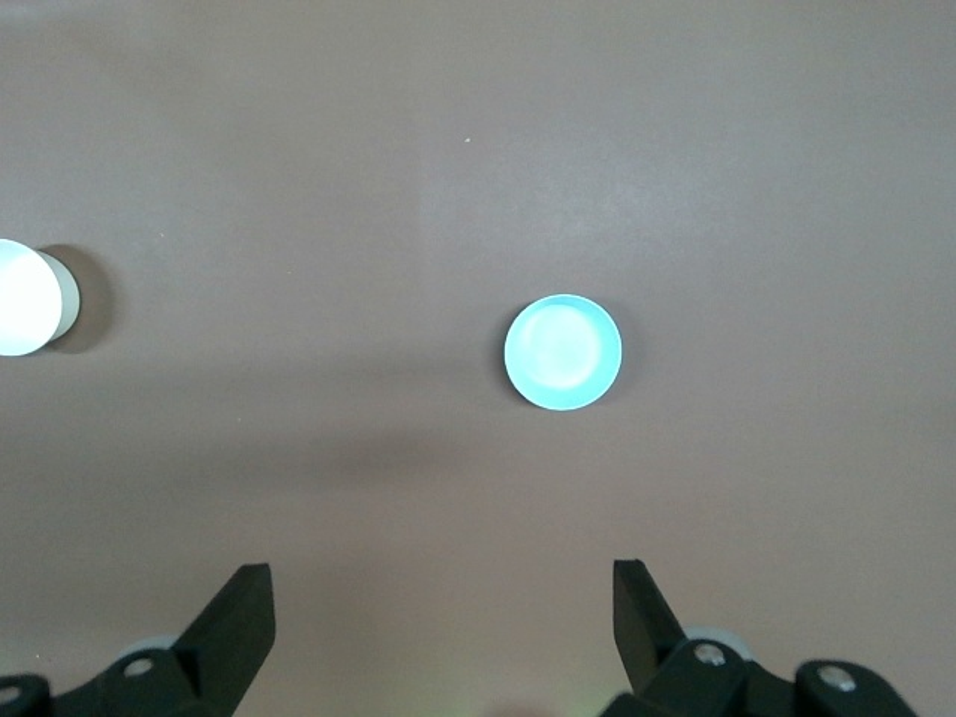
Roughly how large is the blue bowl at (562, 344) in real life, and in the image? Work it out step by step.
Real size ≈ 12.1 cm
Opposite edges: (563, 295), (563, 410)
Size in the image = 410 - 295 = 115 px
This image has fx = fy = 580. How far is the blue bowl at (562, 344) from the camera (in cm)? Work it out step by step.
Distance = focal length × real size / size in the image = 580 × 12.1 / 115 = 61.0 cm
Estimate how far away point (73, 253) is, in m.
0.63
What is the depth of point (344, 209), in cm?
61.5
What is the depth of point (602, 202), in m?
0.61
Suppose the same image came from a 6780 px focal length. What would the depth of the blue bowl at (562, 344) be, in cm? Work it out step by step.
Distance = focal length × real size / size in the image = 6780 × 12.1 / 115 = 713.4 cm
